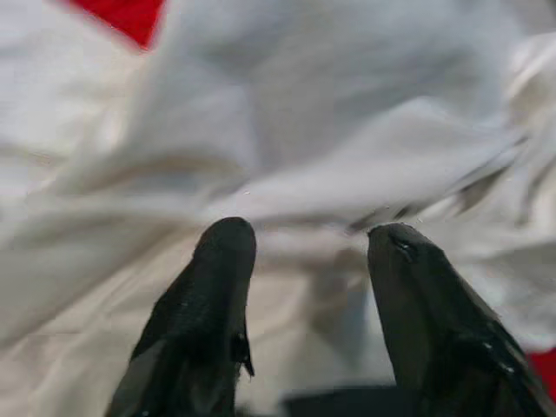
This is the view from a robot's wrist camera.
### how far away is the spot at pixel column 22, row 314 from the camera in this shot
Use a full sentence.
The spot at pixel column 22, row 314 is at a depth of 0.125 m.

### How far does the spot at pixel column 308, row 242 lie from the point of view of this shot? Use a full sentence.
The image puts the spot at pixel column 308, row 242 at a depth of 0.123 m.

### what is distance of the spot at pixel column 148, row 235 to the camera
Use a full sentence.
The depth of the spot at pixel column 148, row 235 is 0.118 m.

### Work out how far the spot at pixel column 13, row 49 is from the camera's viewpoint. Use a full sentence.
The camera is separated from the spot at pixel column 13, row 49 by 0.143 m.

